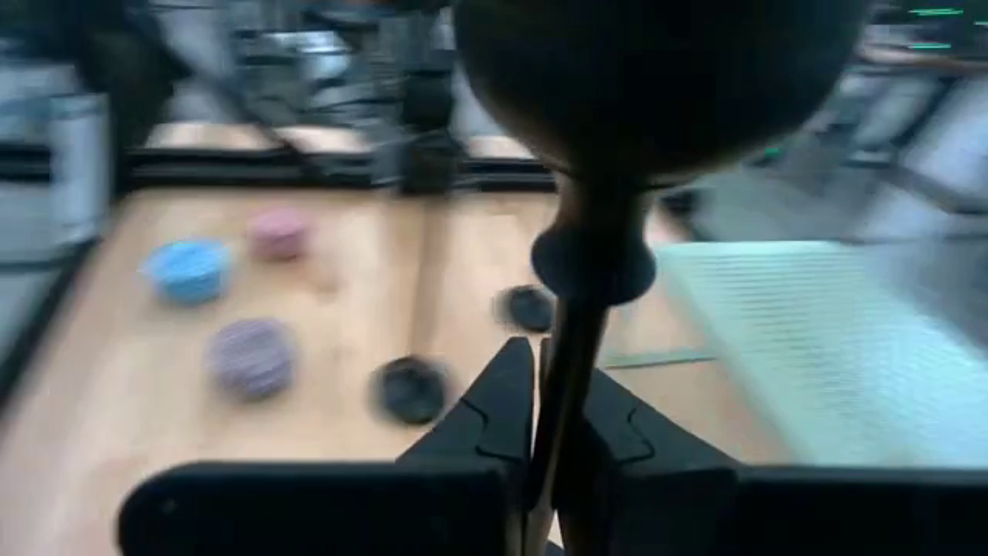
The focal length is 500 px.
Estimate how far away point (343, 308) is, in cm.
50.1
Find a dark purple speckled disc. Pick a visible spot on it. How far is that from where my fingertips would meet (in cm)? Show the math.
Where the fingertips would meet: at (540, 359), depth ≈ 10.9 cm
Dark purple speckled disc: at (252, 362), depth ≈ 38.5 cm
Ahead = object depth - fingertip depth = 38.5 - 10.9 = 27.6 cm
Right of the fingertips ≈ -19.5 cm
Down from the fingertips ≈ 4.9 cm
Total distance = √(ahead² + right² + down²) = √(27.6² + (-19.5)² + 4.9²) = 34.1 cm
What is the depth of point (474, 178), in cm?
72.2
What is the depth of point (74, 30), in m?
0.49
